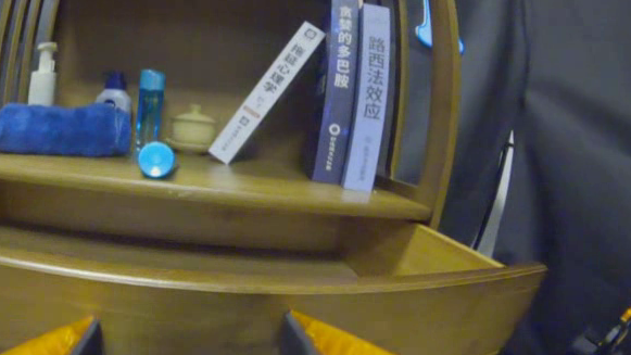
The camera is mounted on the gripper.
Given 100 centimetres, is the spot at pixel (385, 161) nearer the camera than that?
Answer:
yes
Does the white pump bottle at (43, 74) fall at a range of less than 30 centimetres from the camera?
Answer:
no
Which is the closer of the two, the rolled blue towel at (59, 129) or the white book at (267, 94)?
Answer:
the rolled blue towel
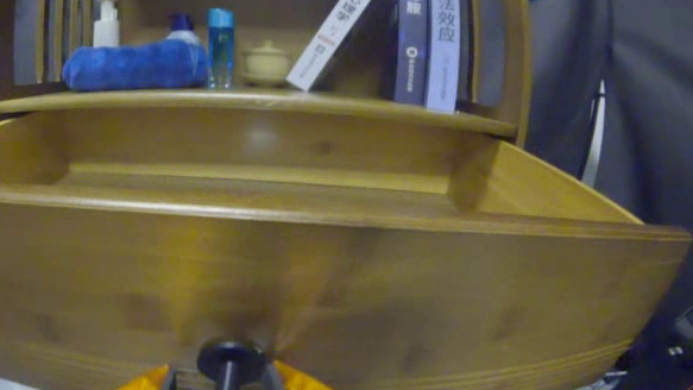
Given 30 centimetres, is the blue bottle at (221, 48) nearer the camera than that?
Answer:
no
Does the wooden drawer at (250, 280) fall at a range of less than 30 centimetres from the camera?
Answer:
yes
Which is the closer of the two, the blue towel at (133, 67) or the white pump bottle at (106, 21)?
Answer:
the blue towel
